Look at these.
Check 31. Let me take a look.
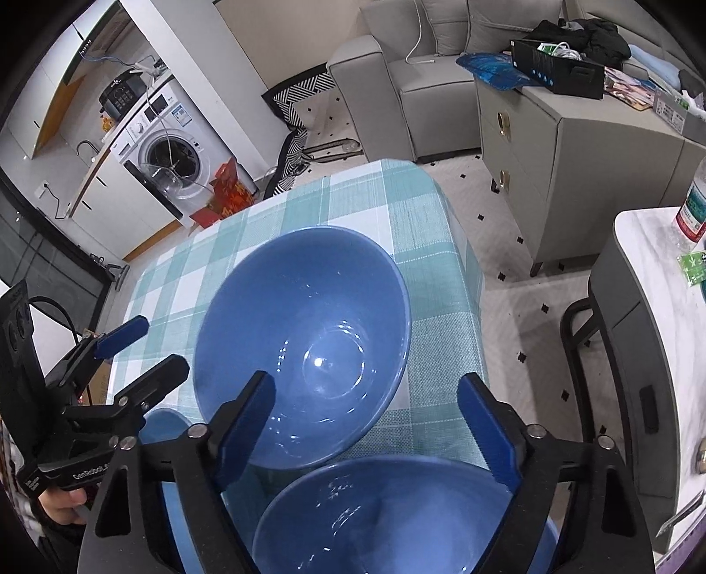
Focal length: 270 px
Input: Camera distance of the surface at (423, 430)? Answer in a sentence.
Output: The surface at (423, 430) sits about 18.5cm away.
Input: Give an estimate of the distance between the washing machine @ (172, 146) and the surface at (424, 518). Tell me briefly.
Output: Straight line: 157.6cm.
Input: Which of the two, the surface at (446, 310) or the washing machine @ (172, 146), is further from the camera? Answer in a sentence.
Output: I'd go with the washing machine @ (172, 146).
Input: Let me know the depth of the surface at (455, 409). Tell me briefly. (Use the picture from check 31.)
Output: Roughly 18.4cm from the viewpoint.
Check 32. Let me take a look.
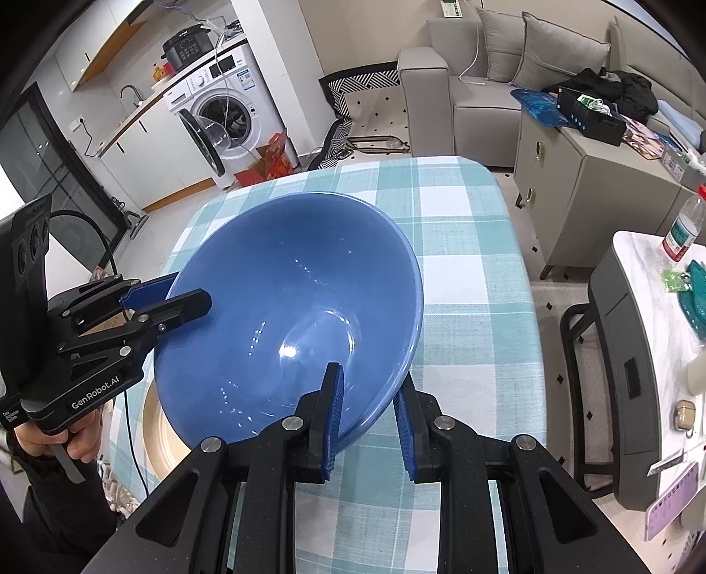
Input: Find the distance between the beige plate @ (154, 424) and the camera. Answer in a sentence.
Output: Its depth is about 26.5cm.
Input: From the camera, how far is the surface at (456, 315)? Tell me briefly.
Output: 29.3cm or so.
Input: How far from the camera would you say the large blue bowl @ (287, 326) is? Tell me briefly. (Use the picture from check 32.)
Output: Roughly 19.8cm from the viewpoint.
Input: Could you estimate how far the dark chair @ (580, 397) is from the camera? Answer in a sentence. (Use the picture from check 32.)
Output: Its depth is about 53.2cm.
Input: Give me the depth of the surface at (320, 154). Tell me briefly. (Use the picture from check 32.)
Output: Maybe 130.3cm.
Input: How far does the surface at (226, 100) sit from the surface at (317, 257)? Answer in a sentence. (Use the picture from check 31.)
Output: It comes to 124.8cm.
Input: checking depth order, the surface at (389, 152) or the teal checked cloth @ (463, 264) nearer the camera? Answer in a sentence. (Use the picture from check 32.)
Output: The teal checked cloth @ (463, 264) is closer to the camera.
